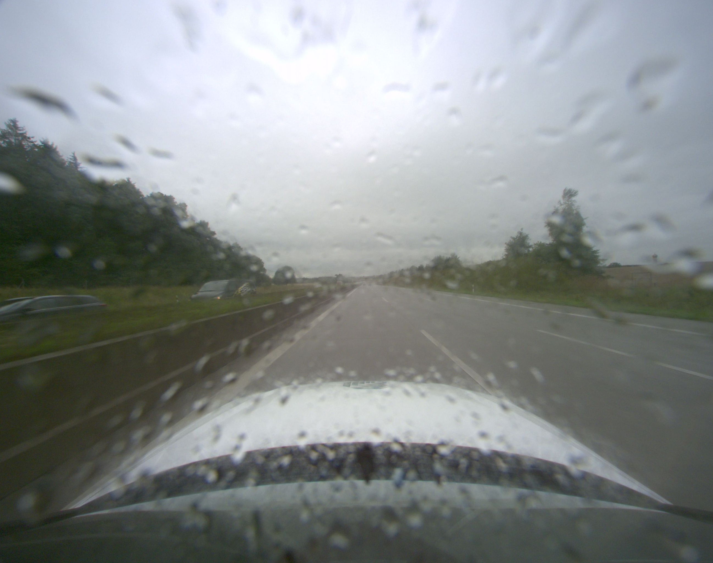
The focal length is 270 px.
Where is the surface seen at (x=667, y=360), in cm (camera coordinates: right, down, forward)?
(570, 144, 479)

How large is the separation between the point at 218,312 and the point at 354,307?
1081 cm

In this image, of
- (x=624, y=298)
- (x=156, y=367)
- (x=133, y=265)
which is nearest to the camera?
(x=156, y=367)

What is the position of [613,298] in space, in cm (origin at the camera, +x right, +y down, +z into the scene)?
(1627, 108, 1655)

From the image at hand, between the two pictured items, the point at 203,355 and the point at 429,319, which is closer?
the point at 203,355

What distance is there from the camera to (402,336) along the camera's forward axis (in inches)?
290

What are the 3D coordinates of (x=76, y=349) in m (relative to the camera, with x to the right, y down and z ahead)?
(-2.85, 0.68, 2.79)

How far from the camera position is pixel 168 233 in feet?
183

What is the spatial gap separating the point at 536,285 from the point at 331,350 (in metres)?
29.5

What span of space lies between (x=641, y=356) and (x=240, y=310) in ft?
27.8

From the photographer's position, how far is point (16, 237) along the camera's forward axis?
31.4 metres

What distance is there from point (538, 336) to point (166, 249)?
6654 cm

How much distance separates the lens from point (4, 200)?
3284 centimetres

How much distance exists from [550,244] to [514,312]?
1533 inches

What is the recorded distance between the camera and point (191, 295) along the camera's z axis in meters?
40.6

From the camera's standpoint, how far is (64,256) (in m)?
41.8

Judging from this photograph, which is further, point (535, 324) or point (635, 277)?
point (635, 277)

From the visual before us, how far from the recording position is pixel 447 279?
196 ft

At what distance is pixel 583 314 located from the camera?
11388 millimetres

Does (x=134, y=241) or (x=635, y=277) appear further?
(x=134, y=241)

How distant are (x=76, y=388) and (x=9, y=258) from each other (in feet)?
146

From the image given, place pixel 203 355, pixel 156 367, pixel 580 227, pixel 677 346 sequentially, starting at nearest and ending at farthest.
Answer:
pixel 156 367, pixel 203 355, pixel 677 346, pixel 580 227

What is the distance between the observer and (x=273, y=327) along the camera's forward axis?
7.89 meters
